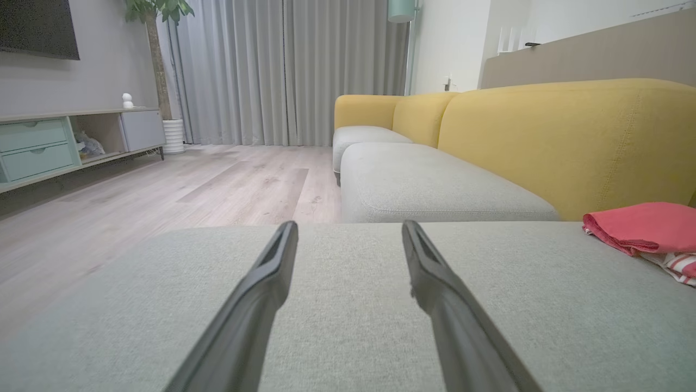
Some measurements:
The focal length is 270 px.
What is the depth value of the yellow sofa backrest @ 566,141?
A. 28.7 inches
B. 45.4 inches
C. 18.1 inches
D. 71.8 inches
A
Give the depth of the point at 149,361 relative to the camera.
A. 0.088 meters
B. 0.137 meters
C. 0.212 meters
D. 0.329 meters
C
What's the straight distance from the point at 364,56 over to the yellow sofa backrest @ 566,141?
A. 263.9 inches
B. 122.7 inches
B
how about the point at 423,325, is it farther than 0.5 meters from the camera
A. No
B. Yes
A
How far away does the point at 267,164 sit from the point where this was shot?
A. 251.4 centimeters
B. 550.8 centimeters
A
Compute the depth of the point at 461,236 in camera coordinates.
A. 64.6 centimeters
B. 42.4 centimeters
B
